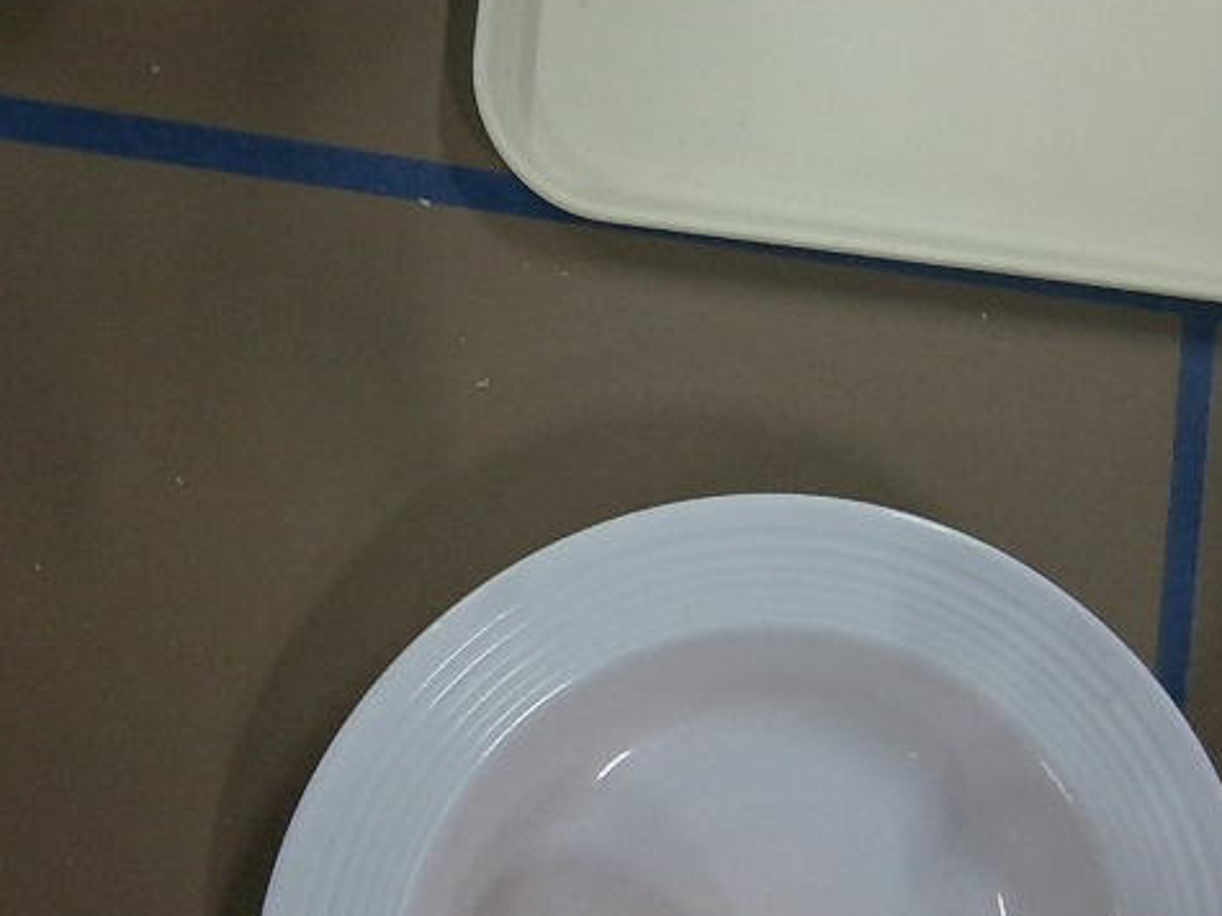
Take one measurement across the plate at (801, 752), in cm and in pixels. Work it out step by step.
True size ≈ 20.8 cm
Opposite edges: (320, 766), (1207, 766)
Apparent size = 1207 - 320 = 887 px
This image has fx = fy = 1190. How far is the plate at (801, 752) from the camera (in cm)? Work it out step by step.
Depth = focal length × true size / apparent size = 1190 × 20.8 / 887 = 27.9 cm
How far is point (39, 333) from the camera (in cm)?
27.5
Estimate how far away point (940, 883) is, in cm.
30.1
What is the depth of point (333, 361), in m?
0.286
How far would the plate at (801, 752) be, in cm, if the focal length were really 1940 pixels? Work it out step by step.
Depth = focal length × true size / apparent size = 1940 × 20.8 / 887 = 45.5 cm
